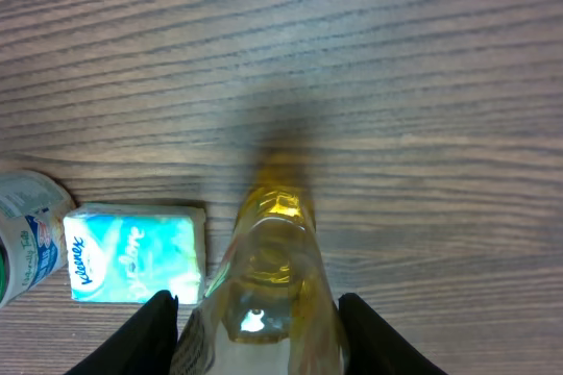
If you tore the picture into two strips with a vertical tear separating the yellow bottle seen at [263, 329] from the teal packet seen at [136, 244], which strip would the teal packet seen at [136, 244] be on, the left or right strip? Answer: left
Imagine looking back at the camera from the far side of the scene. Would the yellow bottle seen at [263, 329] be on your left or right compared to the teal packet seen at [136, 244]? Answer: left
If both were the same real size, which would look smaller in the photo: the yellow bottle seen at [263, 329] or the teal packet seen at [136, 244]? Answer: the teal packet
